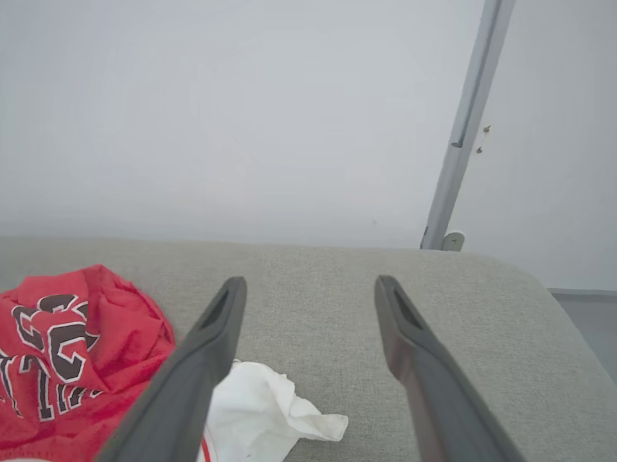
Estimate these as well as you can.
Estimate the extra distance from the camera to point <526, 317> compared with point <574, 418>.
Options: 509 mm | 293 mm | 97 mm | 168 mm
97 mm
